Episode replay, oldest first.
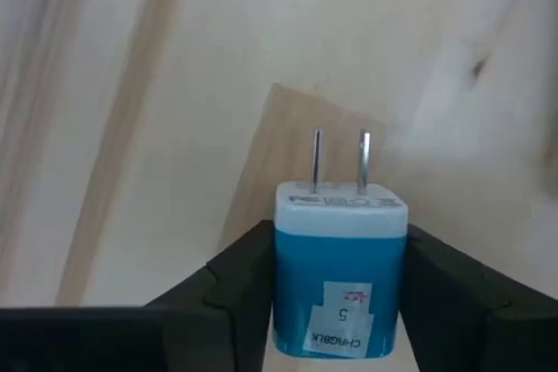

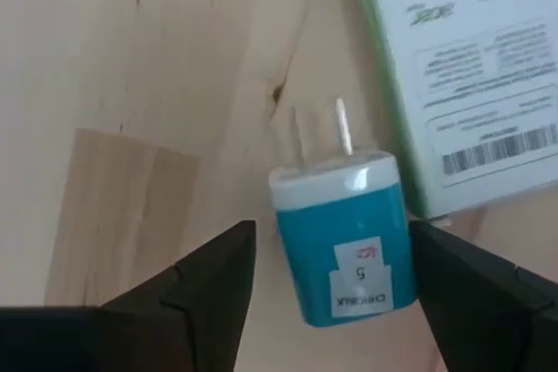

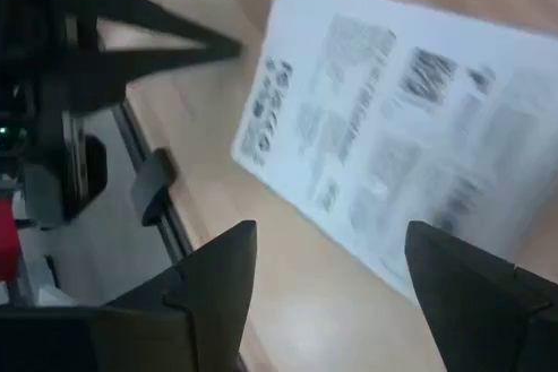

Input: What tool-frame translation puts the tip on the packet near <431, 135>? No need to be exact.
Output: 0.04 m right, 0.02 m up and 0.03 m forward.
